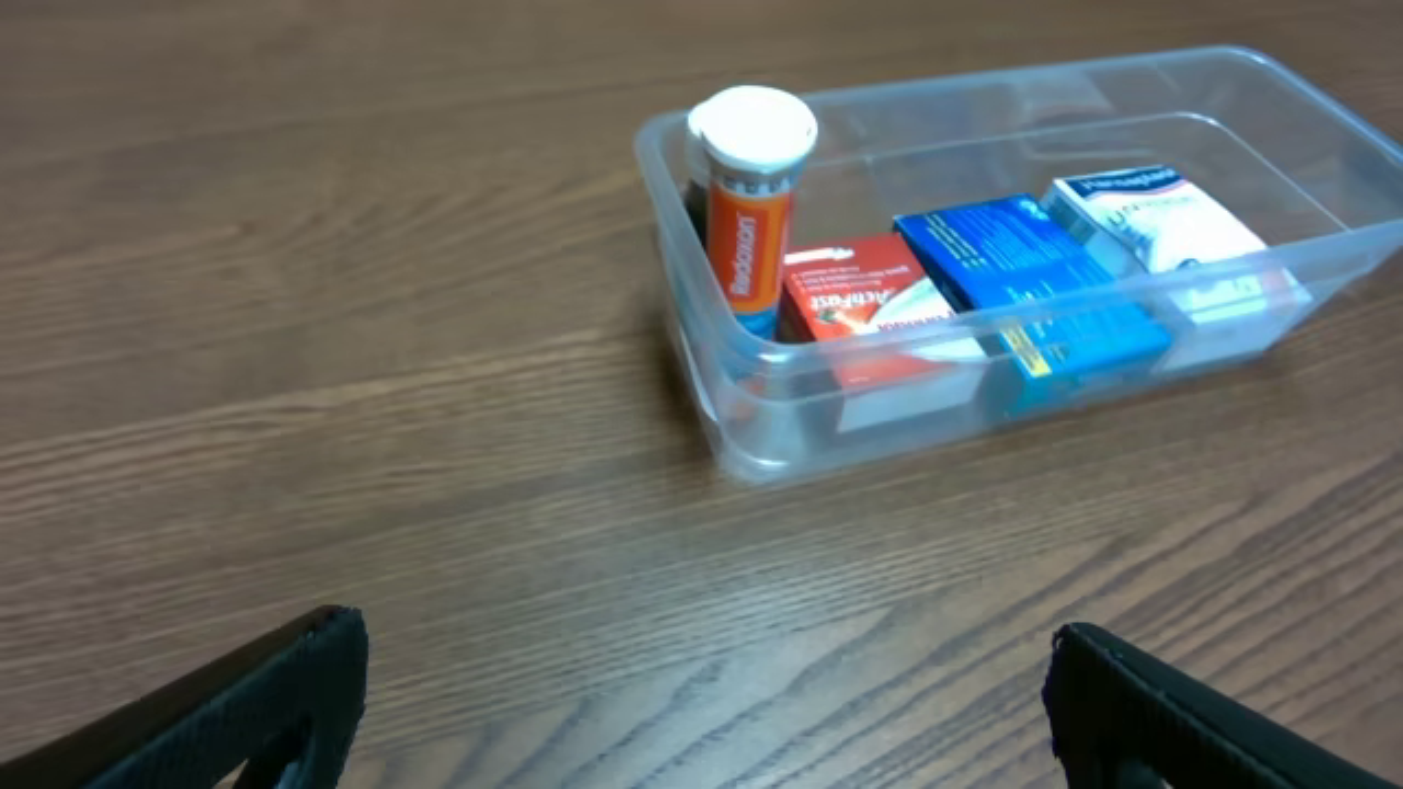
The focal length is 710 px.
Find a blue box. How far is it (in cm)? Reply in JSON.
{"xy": [996, 253], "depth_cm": 34.1}
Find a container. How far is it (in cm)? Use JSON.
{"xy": [948, 141], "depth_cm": 33.1}
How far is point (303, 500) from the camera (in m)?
0.282
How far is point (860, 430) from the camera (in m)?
0.286
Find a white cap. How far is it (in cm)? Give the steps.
Location: (757, 123)
Edges: (702, 130), (816, 130)
Size in the image = 816 - 702 = 114 px
Actual size ≈ 3.3 cm
Depth = focal length × actual size / size in the image = 710 × 3.3 / 114 = 20.6 cm
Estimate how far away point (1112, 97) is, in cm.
34.3
